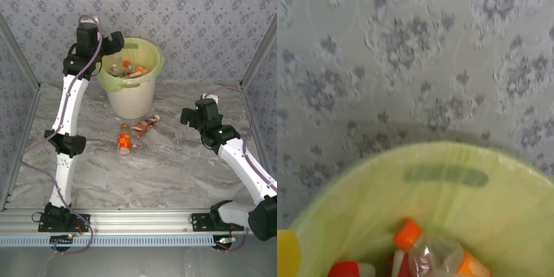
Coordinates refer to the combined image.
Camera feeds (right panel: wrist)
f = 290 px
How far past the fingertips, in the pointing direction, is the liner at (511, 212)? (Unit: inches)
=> 6.7 inches ahead.
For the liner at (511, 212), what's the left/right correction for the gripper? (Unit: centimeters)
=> Approximately 7.0 centimeters right.
